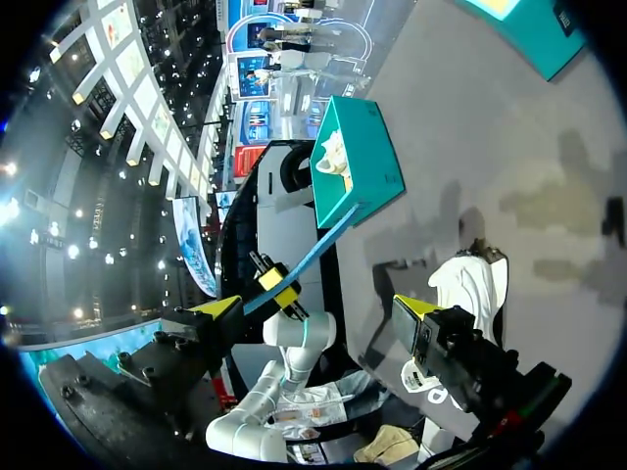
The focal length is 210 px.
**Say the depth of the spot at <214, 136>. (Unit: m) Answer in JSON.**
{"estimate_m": 6.27}

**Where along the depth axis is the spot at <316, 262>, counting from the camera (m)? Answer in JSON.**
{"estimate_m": 2.75}

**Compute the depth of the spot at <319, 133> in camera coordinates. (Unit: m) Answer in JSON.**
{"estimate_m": 0.67}

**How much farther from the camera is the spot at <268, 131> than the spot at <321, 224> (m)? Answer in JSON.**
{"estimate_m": 5.40}

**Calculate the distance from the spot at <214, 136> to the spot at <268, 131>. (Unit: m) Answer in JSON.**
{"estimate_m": 2.13}

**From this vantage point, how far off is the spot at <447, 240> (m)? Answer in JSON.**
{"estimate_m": 0.34}

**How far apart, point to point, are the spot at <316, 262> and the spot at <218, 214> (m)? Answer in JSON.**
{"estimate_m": 4.21}

